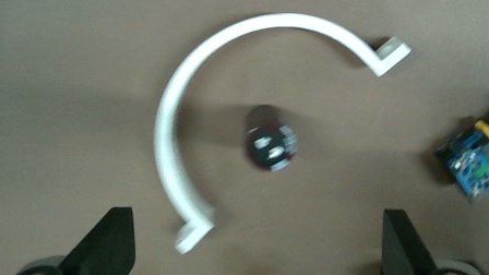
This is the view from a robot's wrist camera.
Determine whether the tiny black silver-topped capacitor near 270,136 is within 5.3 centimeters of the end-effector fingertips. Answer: no
